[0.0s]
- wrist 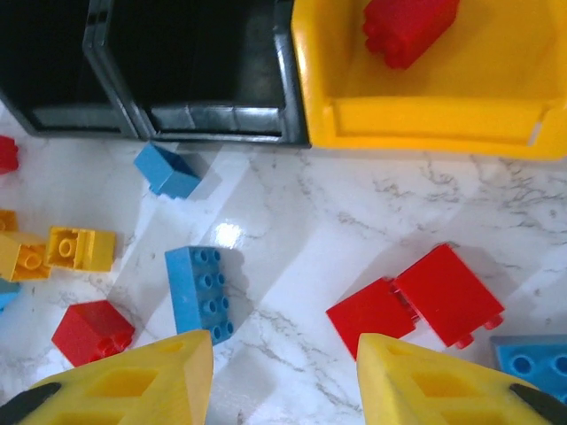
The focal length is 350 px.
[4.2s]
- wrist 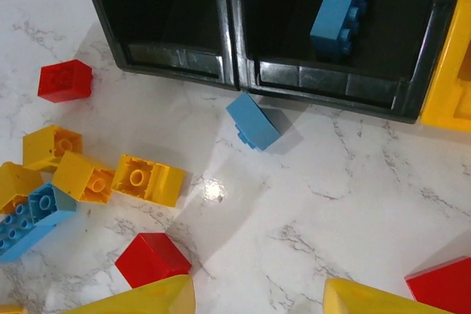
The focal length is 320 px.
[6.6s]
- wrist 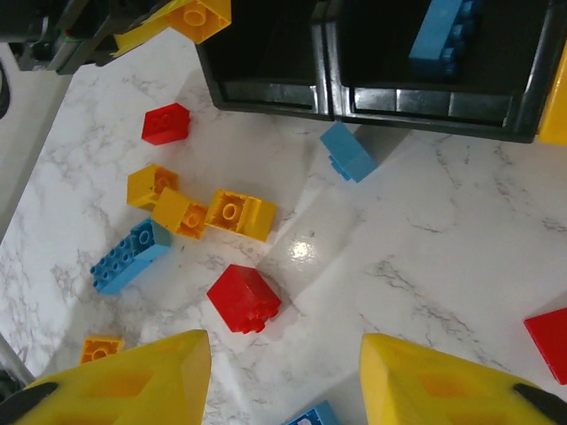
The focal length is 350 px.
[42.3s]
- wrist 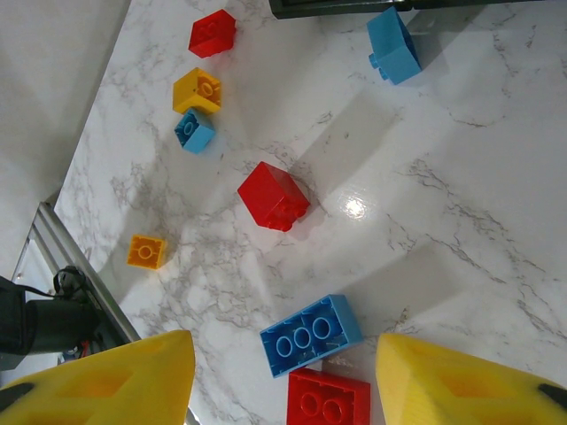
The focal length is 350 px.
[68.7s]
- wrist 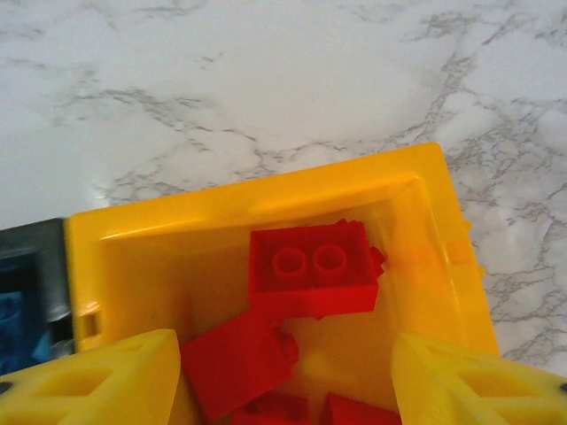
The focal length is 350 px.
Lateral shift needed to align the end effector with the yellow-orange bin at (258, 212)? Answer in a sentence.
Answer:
The left/right gap between the gripper fingers and the yellow-orange bin at (258, 212) measures 0.3 inches to the left.
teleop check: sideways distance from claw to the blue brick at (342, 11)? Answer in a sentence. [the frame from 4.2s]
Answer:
With respect to the gripper tips, the lateral displacement of the blue brick at (342, 11) is 2.1 inches to the right.
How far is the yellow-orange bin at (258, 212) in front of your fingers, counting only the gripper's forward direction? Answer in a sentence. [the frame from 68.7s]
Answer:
Moving straight along its axis, the tool tip reaches the level of the yellow-orange bin at (258, 212) after 1.2 inches.
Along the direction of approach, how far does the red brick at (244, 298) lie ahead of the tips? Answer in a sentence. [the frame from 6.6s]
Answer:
Counting only the direction the gripper points, the red brick at (244, 298) is ahead of the jaw tips by 5.1 inches.
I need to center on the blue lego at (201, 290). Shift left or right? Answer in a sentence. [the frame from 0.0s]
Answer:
Horizontally, the blue lego at (201, 290) is offset from the gripper to the left.
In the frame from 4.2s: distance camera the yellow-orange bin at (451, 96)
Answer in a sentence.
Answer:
The yellow-orange bin at (451, 96) has a depth from the camera of 6.6 inches.
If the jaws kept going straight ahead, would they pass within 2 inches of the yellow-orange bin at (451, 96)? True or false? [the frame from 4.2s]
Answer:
False.
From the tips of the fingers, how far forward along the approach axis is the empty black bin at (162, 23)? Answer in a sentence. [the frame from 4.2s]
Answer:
Looking down the gripper's axis, the fingertips are behind the empty black bin at (162, 23) by 9.8 inches.
